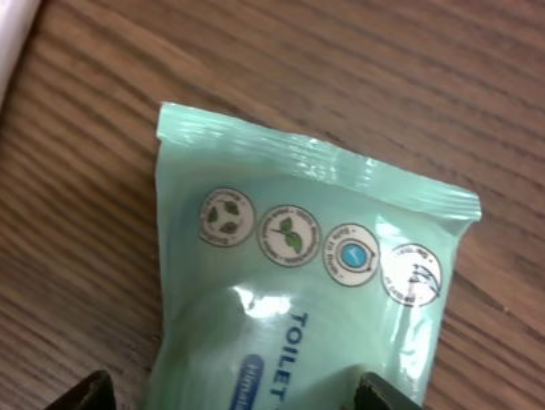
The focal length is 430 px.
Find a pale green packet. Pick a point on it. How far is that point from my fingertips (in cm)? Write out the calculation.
Where the fingertips would meet: at (231, 396), depth ≈ 9.5 cm
Pale green packet: at (311, 233), depth ≈ 9.6 cm
Forward = object depth − fingertip depth = 9.6 − 9.5 = 0.1 cm
Right of the fingertips ≈ 1.8 cm
Down from the fingertips ≈ -3.6 cm
Distance = √(forward² + right² + down²) = √(0.1² + 1.8² + (-3.6)²) = 4.0 cm
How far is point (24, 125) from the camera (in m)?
0.125
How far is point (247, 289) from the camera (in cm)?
9.5
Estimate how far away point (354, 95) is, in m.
0.126
